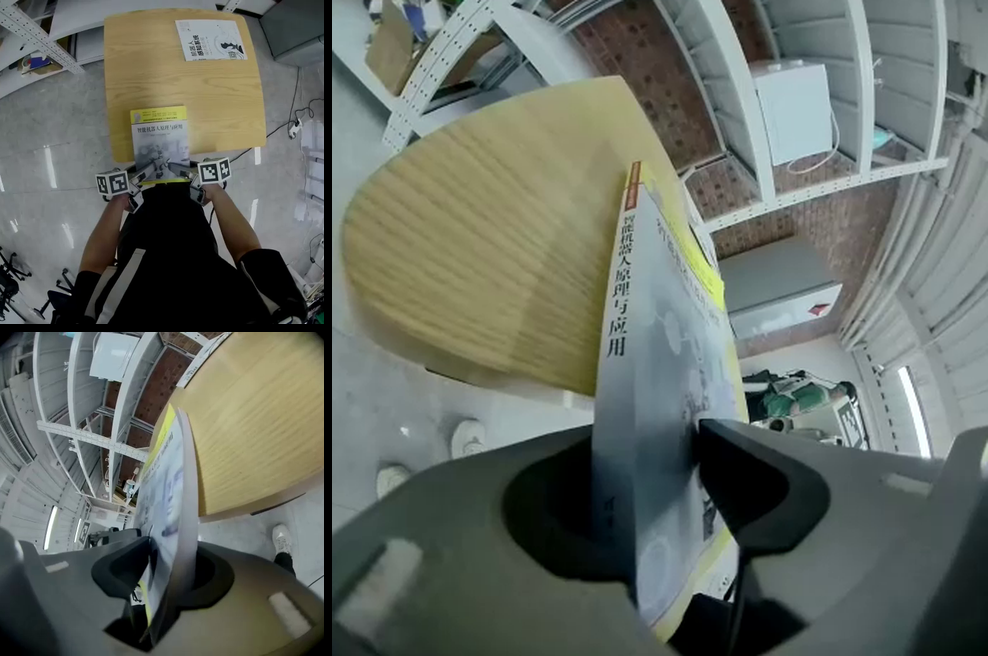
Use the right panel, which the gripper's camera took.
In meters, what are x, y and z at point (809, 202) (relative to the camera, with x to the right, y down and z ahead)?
(1.132, -0.928, 1.272)

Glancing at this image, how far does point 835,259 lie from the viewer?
1.81 metres

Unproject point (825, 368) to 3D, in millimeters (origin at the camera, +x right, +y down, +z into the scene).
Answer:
(3087, 785, 3446)

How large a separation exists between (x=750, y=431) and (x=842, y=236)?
7.796ft

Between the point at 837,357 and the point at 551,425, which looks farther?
the point at 837,357

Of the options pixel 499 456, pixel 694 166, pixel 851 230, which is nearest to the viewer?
pixel 499 456

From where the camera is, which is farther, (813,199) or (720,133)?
(813,199)

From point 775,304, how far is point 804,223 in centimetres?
79.6

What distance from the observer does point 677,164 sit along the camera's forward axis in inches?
42.09

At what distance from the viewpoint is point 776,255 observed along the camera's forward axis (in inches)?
58.09

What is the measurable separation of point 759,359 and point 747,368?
312mm

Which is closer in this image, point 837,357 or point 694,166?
point 694,166

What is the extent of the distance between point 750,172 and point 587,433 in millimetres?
1030

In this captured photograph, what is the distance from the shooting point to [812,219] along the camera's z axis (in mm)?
1409

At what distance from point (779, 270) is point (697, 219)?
124.1 cm

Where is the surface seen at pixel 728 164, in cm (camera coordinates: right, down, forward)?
(42.2, -98.7, 107.7)

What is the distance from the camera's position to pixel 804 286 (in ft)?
4.29

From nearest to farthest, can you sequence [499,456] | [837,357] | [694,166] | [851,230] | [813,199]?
[499,456] < [694,166] < [813,199] < [851,230] < [837,357]

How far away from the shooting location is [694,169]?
1010 millimetres

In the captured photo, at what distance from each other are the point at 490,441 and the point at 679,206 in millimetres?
832

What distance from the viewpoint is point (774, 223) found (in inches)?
57.84

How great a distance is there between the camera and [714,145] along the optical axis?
96.4 centimetres

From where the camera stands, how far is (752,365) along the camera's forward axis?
4.16 meters
